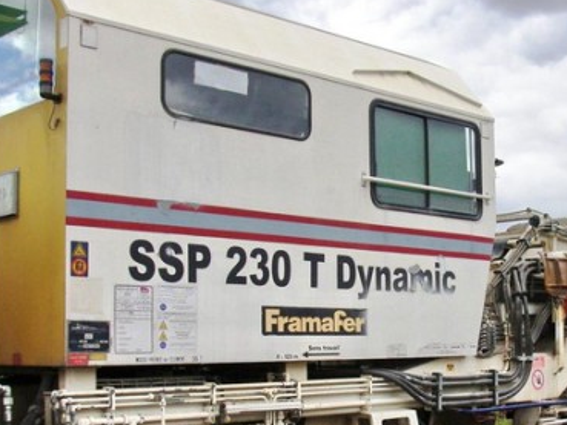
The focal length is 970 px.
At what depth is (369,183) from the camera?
24.6 ft

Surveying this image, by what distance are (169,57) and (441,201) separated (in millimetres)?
2808

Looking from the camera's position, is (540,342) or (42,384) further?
(540,342)

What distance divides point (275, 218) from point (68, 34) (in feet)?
6.18

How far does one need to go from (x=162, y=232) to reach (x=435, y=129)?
116 inches

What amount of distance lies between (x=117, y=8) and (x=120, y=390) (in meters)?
2.40

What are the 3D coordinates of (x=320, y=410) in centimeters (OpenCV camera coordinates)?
(26, 142, 688)

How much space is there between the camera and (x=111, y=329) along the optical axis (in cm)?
594

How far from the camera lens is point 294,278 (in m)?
6.92

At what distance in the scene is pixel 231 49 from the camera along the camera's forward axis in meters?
6.72

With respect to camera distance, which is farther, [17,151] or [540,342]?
[540,342]

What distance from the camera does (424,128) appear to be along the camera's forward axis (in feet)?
26.6

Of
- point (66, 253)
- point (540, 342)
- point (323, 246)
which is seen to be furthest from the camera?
point (540, 342)

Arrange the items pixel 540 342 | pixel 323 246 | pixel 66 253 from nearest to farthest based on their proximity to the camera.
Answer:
1. pixel 66 253
2. pixel 323 246
3. pixel 540 342

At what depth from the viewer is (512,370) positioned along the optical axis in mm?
8592

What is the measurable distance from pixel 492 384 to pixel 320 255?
2242 millimetres

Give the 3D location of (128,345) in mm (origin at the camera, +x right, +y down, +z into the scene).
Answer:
(-956, 828, 6010)

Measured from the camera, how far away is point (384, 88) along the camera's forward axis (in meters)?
7.78

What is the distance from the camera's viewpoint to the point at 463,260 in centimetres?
819

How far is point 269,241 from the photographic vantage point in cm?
681

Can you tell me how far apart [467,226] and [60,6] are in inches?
154

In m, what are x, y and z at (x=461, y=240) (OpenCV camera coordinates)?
(1.52, 0.24, 8.21)
